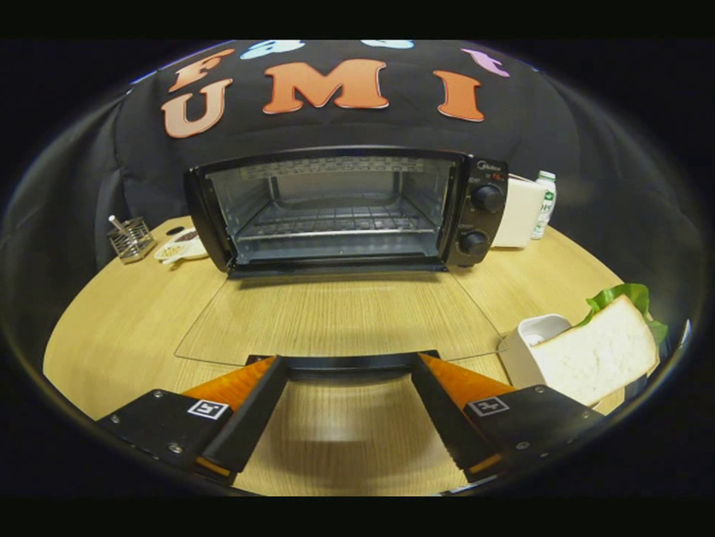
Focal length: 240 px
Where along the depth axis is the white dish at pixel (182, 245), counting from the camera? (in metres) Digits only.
0.425
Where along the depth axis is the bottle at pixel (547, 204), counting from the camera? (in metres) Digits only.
0.377
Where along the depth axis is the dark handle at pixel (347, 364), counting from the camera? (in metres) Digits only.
0.172
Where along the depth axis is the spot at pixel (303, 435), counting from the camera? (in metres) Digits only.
0.140
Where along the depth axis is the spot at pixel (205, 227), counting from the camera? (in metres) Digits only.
0.255
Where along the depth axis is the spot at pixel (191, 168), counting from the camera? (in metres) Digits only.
0.198
